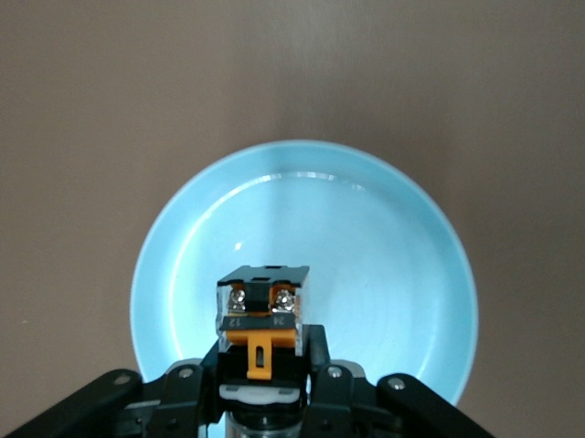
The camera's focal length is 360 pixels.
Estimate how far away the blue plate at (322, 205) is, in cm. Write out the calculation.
Physical size: about 18.0 cm
Edges: (139, 254), (471, 278)
Apparent size = sqrt((471 - 139)^2 + (278 - 254)^2) = 333 px
Distance from the camera = focal length * physical size / apparent size = 360 * 18.0 / 333 = 19.5 cm
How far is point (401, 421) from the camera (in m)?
0.100
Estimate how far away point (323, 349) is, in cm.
13.6
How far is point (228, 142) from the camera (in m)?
0.217
